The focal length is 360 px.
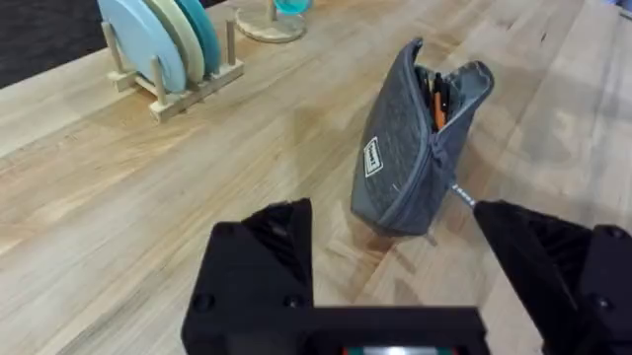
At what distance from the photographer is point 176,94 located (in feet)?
1.25

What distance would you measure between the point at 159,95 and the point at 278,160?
0.447 feet

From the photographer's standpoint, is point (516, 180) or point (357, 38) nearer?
point (516, 180)

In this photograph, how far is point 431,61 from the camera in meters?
0.54

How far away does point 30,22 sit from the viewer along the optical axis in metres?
1.81

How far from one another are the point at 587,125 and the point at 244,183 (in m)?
0.48

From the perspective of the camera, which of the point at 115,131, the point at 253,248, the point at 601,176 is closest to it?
the point at 253,248

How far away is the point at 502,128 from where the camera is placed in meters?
0.47

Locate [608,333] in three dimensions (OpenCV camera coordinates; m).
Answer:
(0.080, 0.041, 0.097)

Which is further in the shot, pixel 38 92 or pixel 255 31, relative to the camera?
pixel 255 31

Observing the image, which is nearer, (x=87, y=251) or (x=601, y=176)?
(x=87, y=251)

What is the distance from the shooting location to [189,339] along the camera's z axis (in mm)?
97

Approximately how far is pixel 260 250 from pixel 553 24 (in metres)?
0.82

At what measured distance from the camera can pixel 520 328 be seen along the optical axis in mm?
300

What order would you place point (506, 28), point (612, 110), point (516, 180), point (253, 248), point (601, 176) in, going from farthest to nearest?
point (506, 28)
point (612, 110)
point (601, 176)
point (516, 180)
point (253, 248)

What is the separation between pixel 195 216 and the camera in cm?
31.5

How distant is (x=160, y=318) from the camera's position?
26.0 centimetres

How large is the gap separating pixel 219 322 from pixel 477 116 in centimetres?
46.4

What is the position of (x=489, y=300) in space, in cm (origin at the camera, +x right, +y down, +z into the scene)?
(15.3, 10.4, 31.2)

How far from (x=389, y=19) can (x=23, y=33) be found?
197.2 centimetres

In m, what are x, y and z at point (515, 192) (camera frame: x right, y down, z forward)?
(0.225, 0.013, 0.399)

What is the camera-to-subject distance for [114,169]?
332 millimetres

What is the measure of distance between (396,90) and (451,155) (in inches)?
3.11
